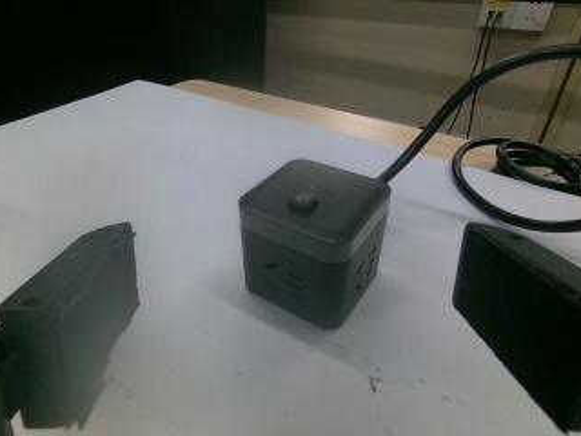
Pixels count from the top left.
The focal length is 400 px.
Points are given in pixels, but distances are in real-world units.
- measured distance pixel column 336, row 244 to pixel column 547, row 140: 139 cm
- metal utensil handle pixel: no metal utensil handle visible
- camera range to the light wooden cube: not visible
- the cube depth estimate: 17 cm
